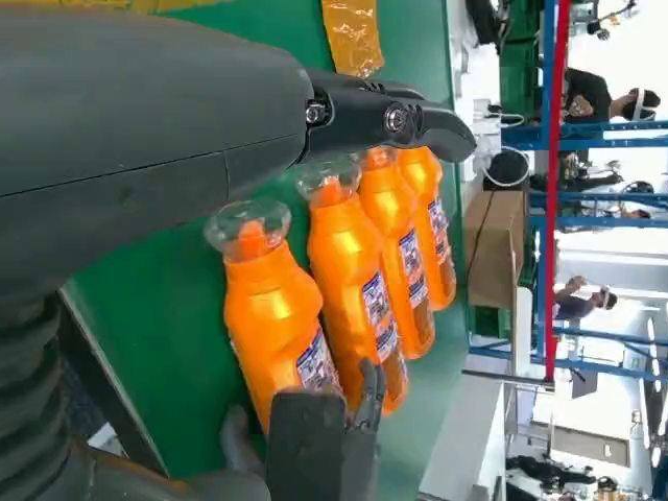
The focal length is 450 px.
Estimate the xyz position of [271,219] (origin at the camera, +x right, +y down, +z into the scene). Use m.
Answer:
(-0.043, -0.022, 0.319)

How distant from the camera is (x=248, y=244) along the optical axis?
1.028ft

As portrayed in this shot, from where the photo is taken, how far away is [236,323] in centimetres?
33.2

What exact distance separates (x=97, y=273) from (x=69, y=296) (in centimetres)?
1.9

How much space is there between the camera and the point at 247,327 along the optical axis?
1.079ft

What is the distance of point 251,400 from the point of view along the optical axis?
382 mm

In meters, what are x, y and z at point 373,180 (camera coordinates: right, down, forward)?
(0.044, -0.078, 0.494)

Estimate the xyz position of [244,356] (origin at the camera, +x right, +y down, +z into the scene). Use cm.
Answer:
(-6.6, 8.0, 34.0)

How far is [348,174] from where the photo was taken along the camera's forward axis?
41.1cm

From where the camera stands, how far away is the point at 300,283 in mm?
343

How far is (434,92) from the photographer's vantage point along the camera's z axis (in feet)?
2.474

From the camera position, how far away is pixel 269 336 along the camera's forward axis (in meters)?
0.329

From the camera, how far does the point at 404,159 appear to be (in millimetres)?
563
